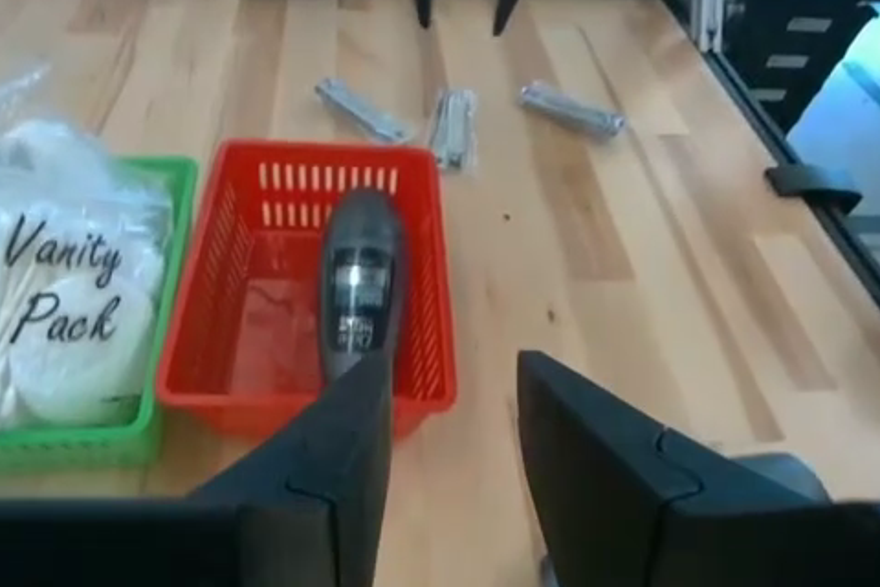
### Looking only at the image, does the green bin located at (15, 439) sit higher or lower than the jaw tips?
lower

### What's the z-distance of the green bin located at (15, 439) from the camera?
approximately 0.208m

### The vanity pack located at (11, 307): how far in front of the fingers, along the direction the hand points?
approximately 0.094m

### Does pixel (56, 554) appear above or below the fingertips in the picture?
below

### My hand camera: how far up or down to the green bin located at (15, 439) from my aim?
down: 0.072m

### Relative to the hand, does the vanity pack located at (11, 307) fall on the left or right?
left

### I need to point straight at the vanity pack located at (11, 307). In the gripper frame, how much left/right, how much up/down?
left: 0.151m and down: 0.029m

